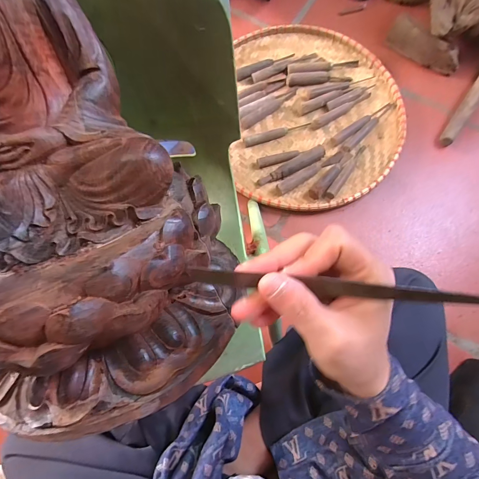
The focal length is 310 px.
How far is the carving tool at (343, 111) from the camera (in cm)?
76.4
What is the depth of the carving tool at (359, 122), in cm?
75.6
